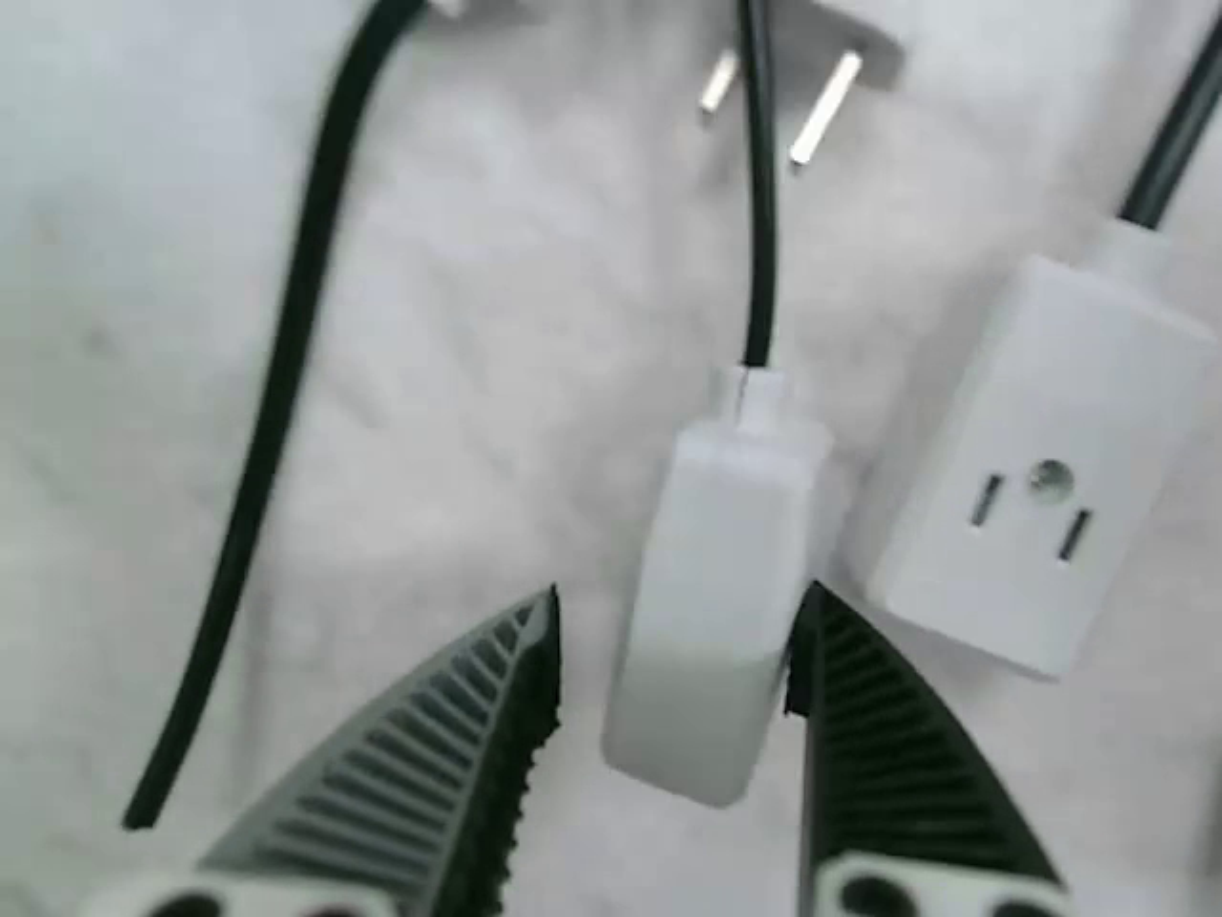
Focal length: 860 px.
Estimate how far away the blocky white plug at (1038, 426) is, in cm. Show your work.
Actual size ≈ 5.5 cm
Edge pixels: (935, 631), (1139, 227)
Size in pixels = √((1139 − 935)² + (631 − 227)²) = 453 px
Distance = focal length × actual size ÷ size in pixels = 860 × 5.5 ÷ 453 = 10.4 cm
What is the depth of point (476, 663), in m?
0.099
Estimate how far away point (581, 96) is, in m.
0.118
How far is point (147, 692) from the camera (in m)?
0.155
